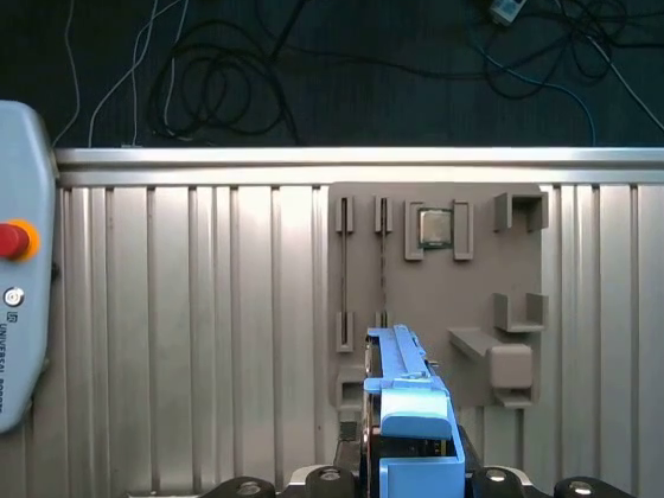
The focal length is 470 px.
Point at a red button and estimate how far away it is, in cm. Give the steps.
Pixel: (13, 237)
Edges: (14, 225), (14, 259)
Size in pixels = 259 - 225 = 34 px
Real size: about 2.9 cm
Depth = focal length * real size / size in pixels = 470 * 2.9 / 34 = 40.1 cm
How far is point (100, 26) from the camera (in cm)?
128.8
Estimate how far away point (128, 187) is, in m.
0.45
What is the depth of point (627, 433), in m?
0.47
